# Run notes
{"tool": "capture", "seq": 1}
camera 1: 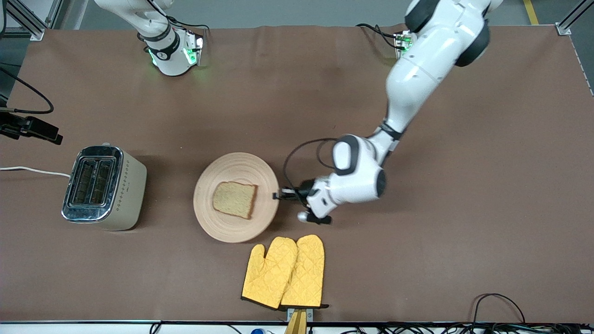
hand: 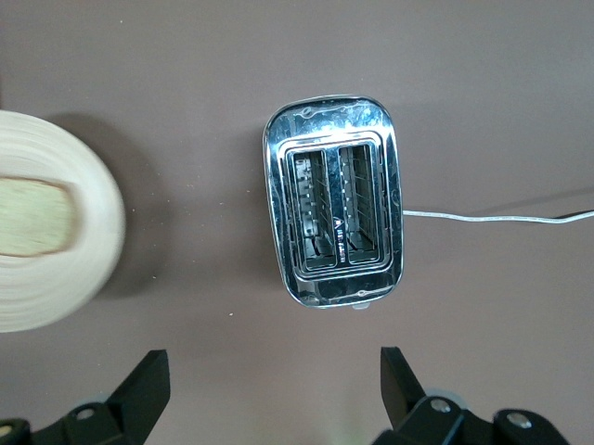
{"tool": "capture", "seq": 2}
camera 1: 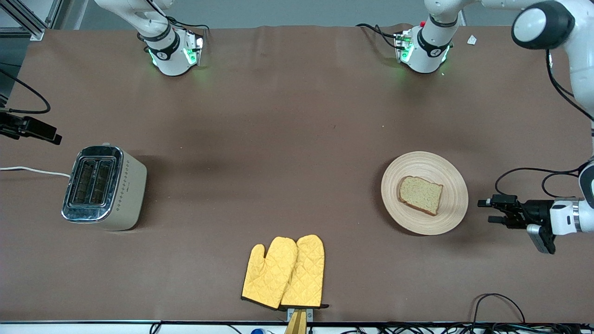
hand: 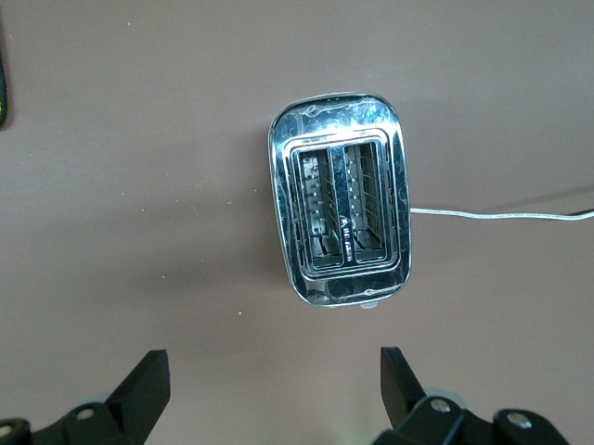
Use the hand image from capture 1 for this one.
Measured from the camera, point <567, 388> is 0.695 metres away.
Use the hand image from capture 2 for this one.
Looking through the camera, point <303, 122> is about 0.395 metres away.
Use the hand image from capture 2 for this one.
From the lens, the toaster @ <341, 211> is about 0.423 metres away.
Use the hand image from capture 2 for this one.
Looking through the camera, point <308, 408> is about 0.674 metres away.
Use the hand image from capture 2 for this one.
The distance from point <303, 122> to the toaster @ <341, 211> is 0.110 metres.
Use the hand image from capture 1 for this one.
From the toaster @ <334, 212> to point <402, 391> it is 0.317 metres.
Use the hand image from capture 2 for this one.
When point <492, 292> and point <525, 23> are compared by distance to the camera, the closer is point <525, 23>.
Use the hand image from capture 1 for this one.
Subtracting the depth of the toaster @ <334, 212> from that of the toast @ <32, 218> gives 0.128 metres.
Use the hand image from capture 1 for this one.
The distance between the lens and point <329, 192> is 0.420 metres.
